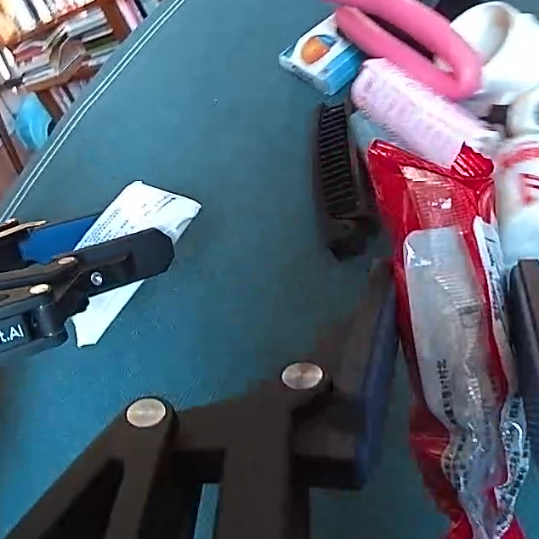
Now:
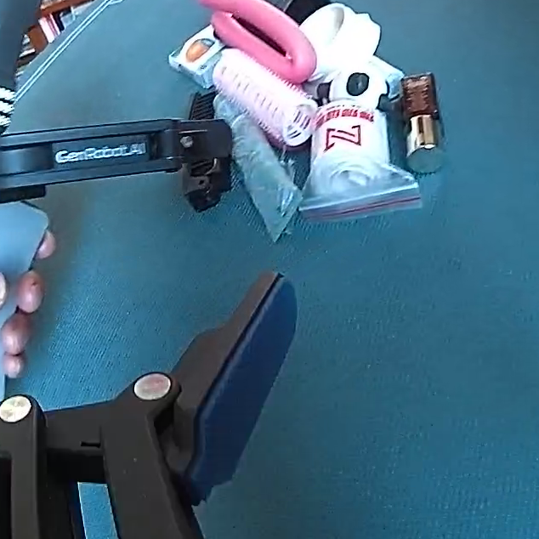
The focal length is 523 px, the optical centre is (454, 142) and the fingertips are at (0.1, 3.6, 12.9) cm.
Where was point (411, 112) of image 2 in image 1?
out of view
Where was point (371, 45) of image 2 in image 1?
out of view
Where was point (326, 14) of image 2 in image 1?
[481, 14]
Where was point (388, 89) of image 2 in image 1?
out of view
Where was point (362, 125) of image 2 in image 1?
out of view
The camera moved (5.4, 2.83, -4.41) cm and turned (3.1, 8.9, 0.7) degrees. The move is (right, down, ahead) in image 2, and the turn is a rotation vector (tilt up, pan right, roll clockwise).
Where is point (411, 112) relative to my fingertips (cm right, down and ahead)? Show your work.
Match in image 1: out of view, so can't triangulate
Depth by eye ≈ 26.5 cm
Right of the camera = (x - centre x) * depth / focal length = (411 - 454) * 26.5 / 523 = -2.2 cm
Down from the camera = (y - centre y) * depth / focal length = (112 - 142) * 26.5 / 523 = -1.5 cm
Offset = (right, down, depth) - fingertips = (-2.2, -1.5, 26.5) - (0.1, 3.6, 12.9) = (-2.3, -5.1, 13.6) cm
Is that point where the fingertips would close? no
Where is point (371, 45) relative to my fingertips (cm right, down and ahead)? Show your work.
Match in image 1: out of view, so can't triangulate
Depth by eye ≈ 30.5 cm
Right of the camera ≈ -4.9 cm
Down from the camera ≈ -5.8 cm
Offset = (right, down, depth) - fingertips = (-4.9, -5.8, 30.5) - (0.1, 3.6, 12.9) = (-5.0, -9.4, 17.6) cm
Is that point where the fingertips would close? no
